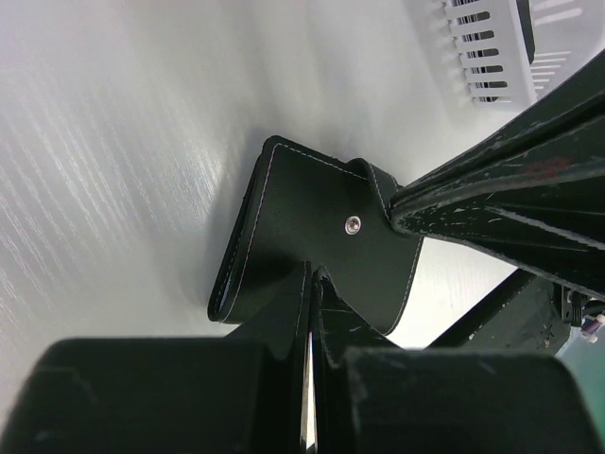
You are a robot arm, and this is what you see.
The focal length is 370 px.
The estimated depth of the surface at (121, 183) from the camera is 12.6 cm.
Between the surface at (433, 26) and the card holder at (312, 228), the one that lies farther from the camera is the surface at (433, 26).
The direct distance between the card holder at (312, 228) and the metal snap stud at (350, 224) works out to 2.0 cm.
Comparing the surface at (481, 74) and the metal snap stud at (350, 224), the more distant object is the surface at (481, 74).
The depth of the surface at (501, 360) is 3.2 cm.
